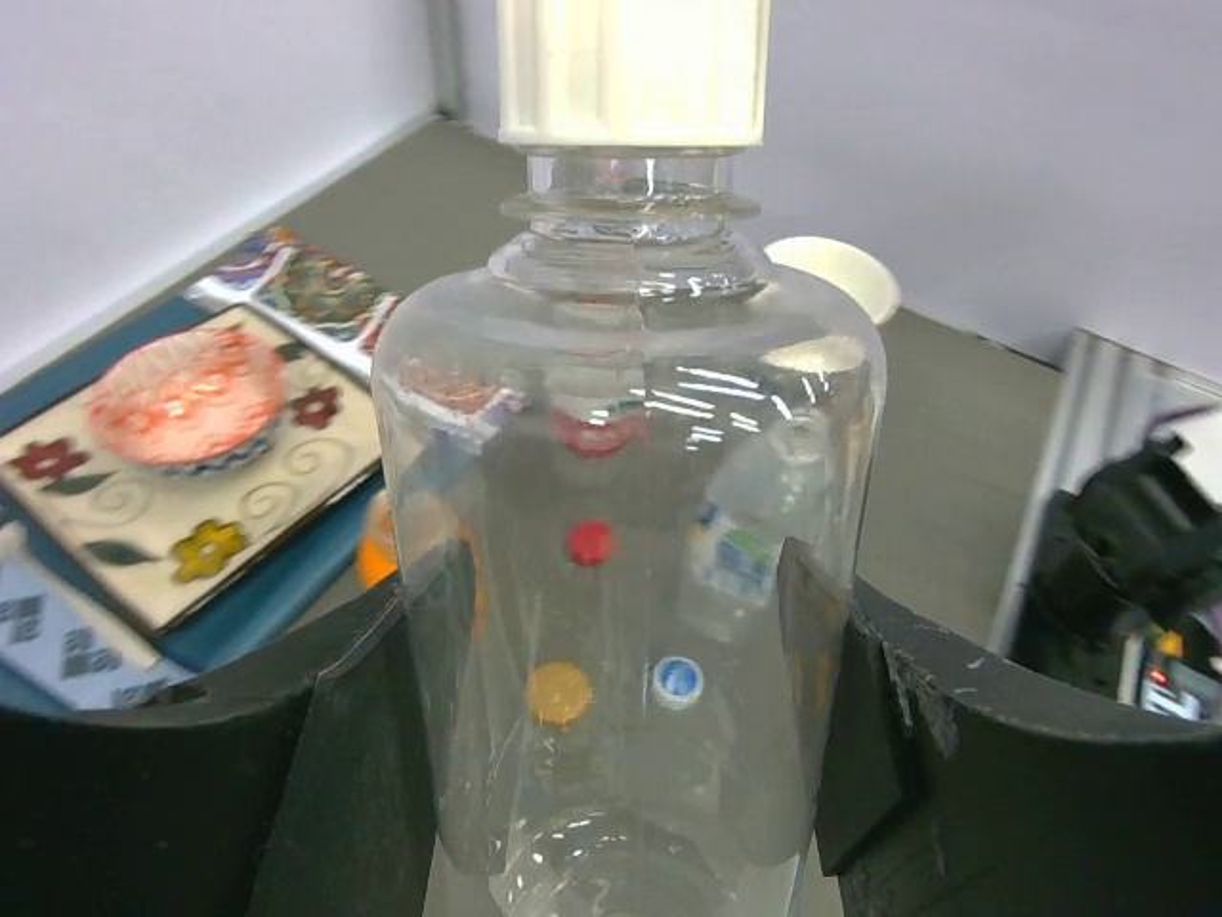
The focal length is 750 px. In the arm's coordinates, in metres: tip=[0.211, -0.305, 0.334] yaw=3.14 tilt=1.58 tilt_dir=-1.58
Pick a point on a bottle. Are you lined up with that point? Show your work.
Bottle: at (608, 791)
Going straight down, the gripper lands at: (625, 555)
Offset right in the picture ~ -0.004 m
Offset up in the picture ~ -0.053 m
Picture right, in the arm's axes = (cos(yaw), sin(yaw)) = (cos(3.14), sin(3.14)) = (-1.000, 0.002)
Picture up, in the arm's axes = (-sin(yaw), cos(yaw)) = (-0.002, -1.000)
Move = offset right * picture right + offset up * picture up = -0.004 * (-1.000, 0.002) + (-0.053) * (-0.002, -1.000) = (0.004, 0.053) m
New position = tip + move = (0.211, -0.305) + (0.004, 0.053) = (0.215, -0.252) m
Length of the move = sqrt(0.004**2 + 0.053**2) = 0.053 m
Lined up (within 0.02 m)? 0.053 >= 0.02, so no
